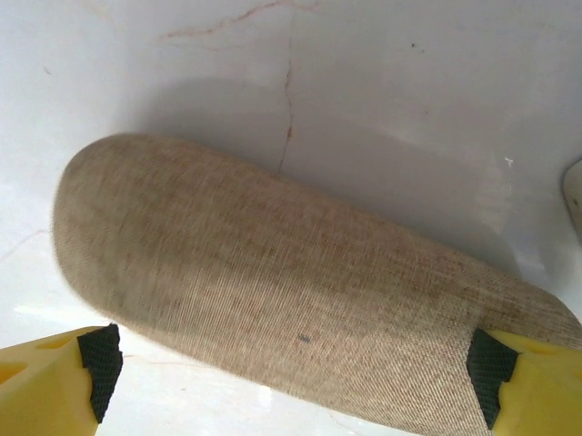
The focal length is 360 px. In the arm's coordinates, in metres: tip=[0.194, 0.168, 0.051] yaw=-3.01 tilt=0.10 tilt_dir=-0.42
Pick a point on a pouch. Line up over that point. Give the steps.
Pouch: at (273, 291)
Spot straight below the gripper: (296, 330)
Gap right in the picture ~ -0.007 m
Gap up in the picture ~ 0.011 m
Picture right, in the arm's axes = (cos(yaw), sin(yaw)) = (cos(-3.01), sin(-3.01)) = (-0.991, -0.131)
Picture up, in the arm's axes = (-sin(yaw), cos(yaw)) = (0.131, -0.991)
Move = gap right * picture right + gap up * picture up = -0.007 * (-0.991, -0.131) + 0.011 * (0.131, -0.991) = (0.008, -0.010) m
Target = tip + move = (0.194, 0.168) + (0.008, -0.010) = (0.202, 0.158) m
Distance to move = sqrt(0.008**2 + (-0.010)**2) = 0.013 m
Already lined up (within 0.02 m)? 0.013 < 0.02, so yes
